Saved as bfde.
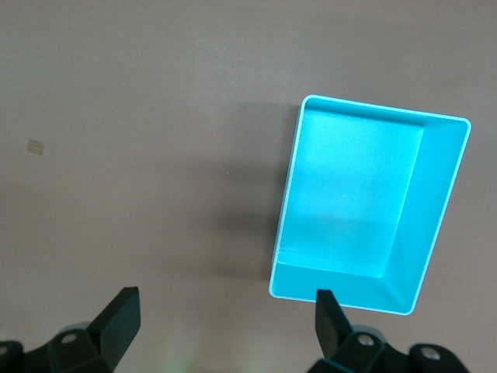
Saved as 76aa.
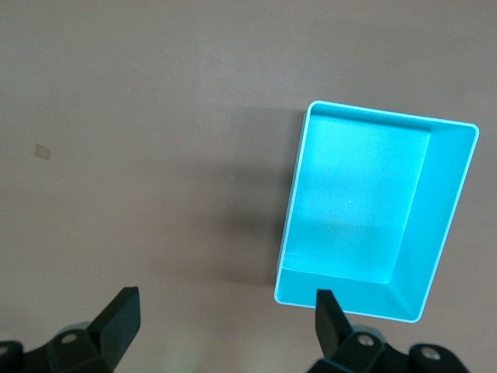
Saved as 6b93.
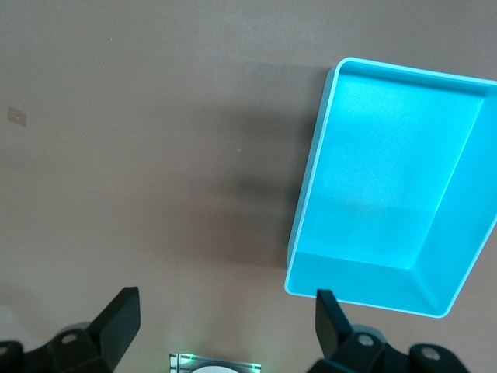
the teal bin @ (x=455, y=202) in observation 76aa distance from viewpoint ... 43 centimetres
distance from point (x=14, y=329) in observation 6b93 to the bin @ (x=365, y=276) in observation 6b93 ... 73 centimetres
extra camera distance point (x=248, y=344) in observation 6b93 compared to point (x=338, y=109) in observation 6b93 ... 19 centimetres
